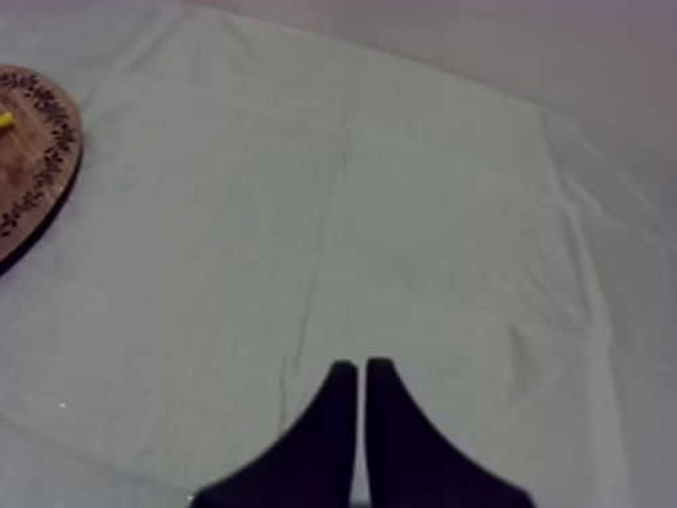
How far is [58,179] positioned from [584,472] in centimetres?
40.8

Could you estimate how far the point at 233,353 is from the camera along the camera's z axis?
293 mm

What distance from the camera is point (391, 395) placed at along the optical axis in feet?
0.290

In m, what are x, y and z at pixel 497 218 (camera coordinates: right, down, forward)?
(0.134, -0.030, 0.428)

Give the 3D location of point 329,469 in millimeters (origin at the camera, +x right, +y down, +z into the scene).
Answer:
(-2, 29, 66)

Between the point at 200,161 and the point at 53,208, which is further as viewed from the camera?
the point at 200,161

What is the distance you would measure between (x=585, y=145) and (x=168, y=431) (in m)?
0.537

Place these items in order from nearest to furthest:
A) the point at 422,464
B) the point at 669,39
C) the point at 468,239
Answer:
1. the point at 422,464
2. the point at 468,239
3. the point at 669,39

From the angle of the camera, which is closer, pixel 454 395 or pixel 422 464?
pixel 422 464

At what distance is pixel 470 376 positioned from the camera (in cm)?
31.2

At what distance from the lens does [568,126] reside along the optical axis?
0.580 metres

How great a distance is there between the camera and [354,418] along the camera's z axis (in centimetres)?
8.8

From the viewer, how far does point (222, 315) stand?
310 millimetres

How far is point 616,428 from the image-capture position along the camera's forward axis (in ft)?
0.977

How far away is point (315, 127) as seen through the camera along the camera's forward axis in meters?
0.463

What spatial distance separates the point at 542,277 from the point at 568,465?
15.9cm

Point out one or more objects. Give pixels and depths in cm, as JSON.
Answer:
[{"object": "board", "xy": [8, 177], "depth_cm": 34.3}]

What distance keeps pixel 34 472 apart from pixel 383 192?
320mm
